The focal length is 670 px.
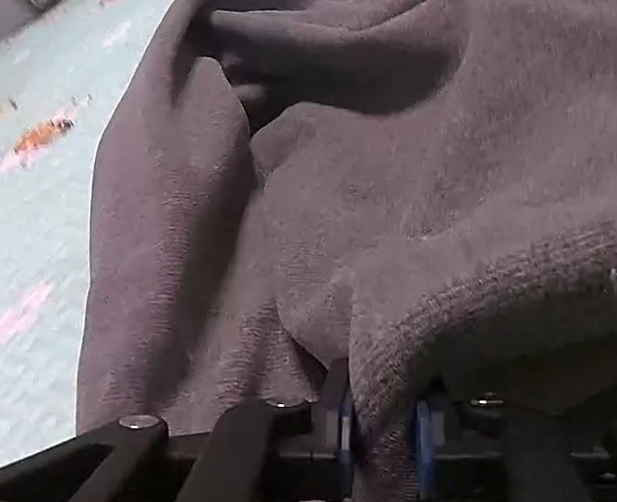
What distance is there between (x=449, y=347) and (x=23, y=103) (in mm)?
885

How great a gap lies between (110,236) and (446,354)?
0.183 meters

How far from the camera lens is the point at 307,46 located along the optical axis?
0.325m

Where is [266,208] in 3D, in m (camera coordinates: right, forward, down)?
(-0.018, 0.287, -0.018)

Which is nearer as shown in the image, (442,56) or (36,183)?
(442,56)

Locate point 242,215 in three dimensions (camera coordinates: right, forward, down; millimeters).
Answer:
(-29, 290, -15)

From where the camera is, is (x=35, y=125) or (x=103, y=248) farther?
(x=35, y=125)

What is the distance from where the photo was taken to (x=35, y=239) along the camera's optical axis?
0.484 m

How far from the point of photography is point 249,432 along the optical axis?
0.327ft

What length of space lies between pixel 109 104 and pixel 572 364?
584 millimetres

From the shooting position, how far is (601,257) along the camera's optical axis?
13.2 centimetres

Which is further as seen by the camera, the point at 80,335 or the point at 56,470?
the point at 80,335

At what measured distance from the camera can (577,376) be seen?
0.465 ft

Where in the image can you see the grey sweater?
(572,106)

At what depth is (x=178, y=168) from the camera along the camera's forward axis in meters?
0.288

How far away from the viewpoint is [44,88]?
2.877 feet

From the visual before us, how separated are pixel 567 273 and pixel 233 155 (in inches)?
7.88

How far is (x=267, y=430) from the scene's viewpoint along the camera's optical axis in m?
0.101
